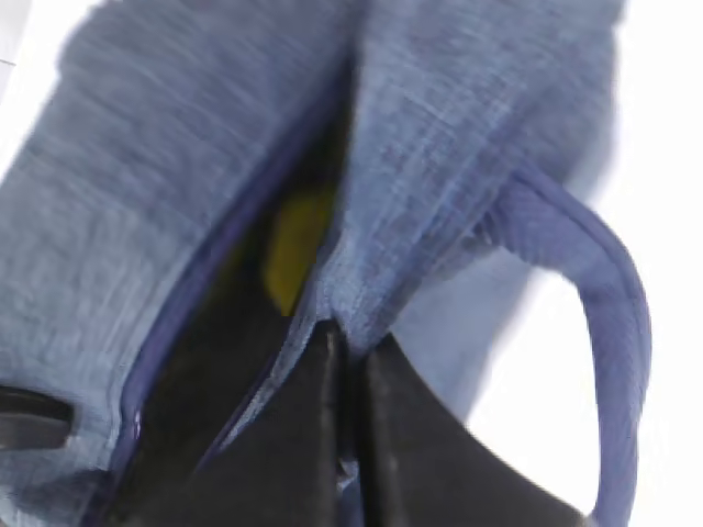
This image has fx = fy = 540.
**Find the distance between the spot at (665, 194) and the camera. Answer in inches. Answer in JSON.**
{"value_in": 10.2}

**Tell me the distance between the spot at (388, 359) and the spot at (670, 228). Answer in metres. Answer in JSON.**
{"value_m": 0.214}

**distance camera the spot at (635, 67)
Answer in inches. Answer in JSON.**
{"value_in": 10.6}

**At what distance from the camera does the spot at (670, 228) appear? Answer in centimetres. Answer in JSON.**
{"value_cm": 25.5}

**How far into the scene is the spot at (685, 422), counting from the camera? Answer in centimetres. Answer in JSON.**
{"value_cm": 24.5}

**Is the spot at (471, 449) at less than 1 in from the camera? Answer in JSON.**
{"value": false}

